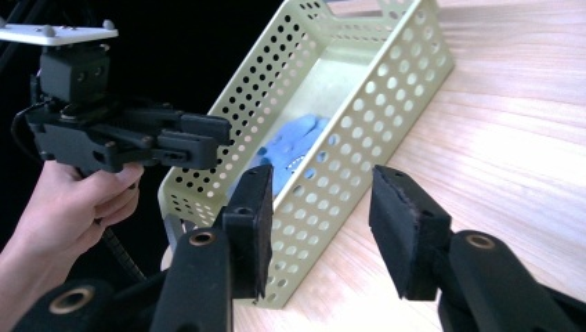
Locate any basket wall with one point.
x=360, y=118
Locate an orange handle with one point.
No orange handle visible
